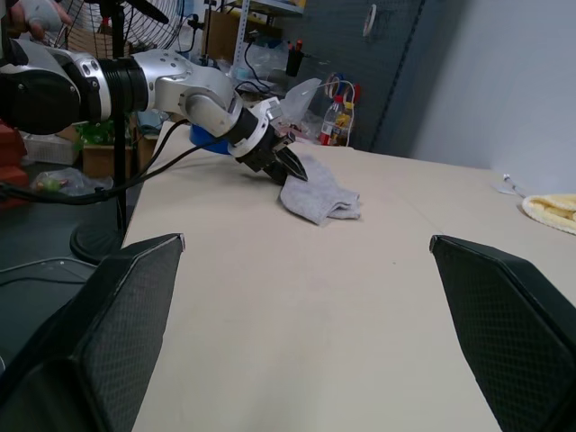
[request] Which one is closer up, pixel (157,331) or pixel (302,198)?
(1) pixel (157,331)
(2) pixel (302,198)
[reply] (1) pixel (157,331)
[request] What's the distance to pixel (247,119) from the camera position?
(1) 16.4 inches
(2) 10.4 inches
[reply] (1) 16.4 inches
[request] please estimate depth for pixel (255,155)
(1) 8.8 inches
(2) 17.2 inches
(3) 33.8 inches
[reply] (2) 17.2 inches
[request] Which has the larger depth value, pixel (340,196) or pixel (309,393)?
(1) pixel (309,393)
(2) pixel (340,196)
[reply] (2) pixel (340,196)
